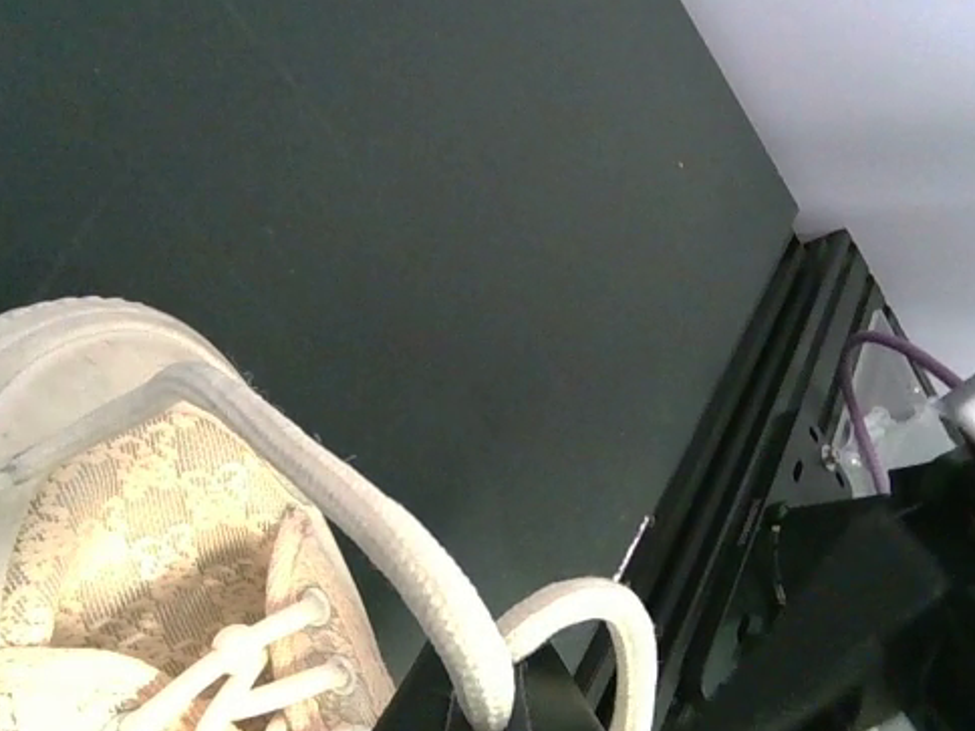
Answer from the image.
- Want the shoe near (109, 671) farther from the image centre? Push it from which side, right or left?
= right
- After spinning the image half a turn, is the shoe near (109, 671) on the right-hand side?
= yes
